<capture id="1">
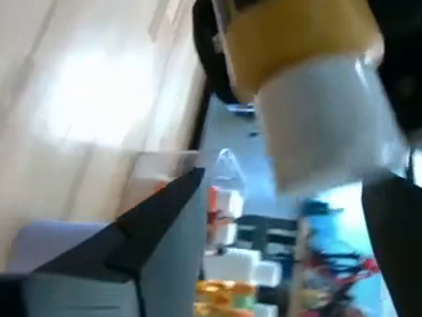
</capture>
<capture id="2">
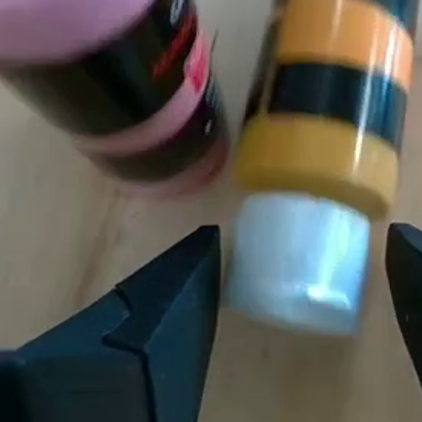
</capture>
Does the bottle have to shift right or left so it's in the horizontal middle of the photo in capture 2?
left
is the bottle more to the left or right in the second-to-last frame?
right
